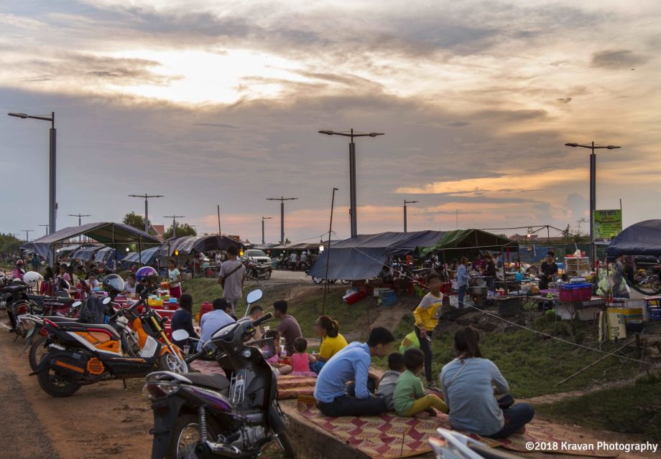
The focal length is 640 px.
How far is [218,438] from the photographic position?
17.1 feet

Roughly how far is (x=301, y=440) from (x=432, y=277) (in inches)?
147

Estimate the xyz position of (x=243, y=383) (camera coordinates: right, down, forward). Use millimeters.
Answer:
(-780, 1376, 5695)

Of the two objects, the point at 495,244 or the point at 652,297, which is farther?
the point at 495,244

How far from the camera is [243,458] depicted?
5.32 metres

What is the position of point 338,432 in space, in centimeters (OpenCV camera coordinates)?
(7, 196, 617)

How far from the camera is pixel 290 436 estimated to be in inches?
271

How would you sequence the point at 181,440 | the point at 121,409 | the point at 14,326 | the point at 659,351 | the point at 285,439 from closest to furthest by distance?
the point at 181,440 < the point at 285,439 < the point at 121,409 < the point at 659,351 < the point at 14,326

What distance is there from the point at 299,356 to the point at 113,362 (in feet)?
8.76

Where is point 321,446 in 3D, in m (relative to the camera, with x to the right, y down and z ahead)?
(-0.09, 2.12, 6.23)

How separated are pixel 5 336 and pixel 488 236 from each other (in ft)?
50.8

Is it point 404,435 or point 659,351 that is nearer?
point 404,435

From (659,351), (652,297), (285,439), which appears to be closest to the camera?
(285,439)

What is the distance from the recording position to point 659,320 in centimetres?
1306

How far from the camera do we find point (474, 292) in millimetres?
18484

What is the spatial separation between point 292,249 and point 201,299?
693 inches

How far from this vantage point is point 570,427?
319 inches

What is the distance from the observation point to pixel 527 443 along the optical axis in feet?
19.7

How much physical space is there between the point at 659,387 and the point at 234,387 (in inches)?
277

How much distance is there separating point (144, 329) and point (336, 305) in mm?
14435

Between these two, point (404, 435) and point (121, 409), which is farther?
point (121, 409)

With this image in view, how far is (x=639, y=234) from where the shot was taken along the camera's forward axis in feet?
41.4

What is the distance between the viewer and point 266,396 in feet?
18.7
